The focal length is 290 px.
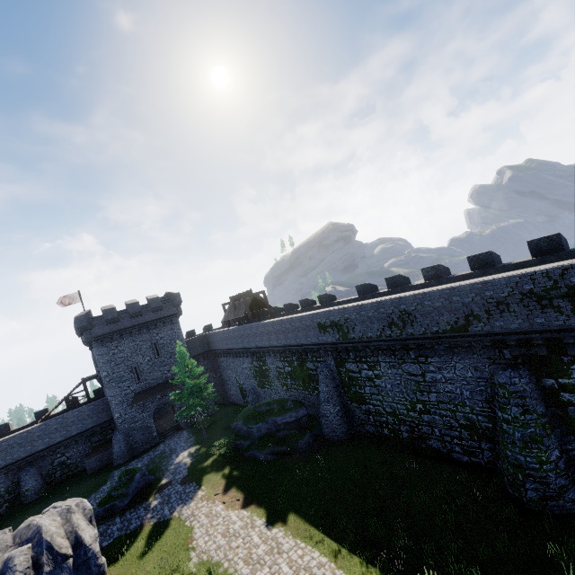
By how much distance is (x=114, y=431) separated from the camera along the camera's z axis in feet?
111

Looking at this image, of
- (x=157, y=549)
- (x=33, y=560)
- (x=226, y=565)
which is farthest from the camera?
(x=157, y=549)

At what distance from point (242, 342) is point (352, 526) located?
872 inches

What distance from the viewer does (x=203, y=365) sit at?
42.5 meters

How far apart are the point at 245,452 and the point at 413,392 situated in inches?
597

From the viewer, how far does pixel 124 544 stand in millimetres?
18062

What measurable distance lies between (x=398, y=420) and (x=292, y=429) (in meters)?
8.94

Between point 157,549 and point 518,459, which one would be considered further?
point 157,549

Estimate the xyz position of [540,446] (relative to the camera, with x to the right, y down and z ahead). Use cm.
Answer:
(1109, 699, 1260)

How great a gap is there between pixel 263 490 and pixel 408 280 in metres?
18.2

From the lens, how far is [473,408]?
52.0 feet

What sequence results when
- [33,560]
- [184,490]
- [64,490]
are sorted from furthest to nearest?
[64,490] > [184,490] > [33,560]

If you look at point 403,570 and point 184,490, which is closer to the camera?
point 403,570

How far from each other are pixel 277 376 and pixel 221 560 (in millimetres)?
16758

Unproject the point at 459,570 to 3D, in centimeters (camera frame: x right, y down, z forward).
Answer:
(667, 1095, 1114)

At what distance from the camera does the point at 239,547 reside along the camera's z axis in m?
15.4

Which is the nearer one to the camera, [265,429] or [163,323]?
[265,429]

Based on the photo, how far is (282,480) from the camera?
20.2 metres

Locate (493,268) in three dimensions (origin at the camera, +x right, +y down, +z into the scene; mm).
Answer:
(11890, -1114, 16578)

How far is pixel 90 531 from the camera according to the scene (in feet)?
39.8

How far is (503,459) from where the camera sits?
14.0 meters

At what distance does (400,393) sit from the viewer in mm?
19266

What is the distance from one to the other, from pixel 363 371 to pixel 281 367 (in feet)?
35.1
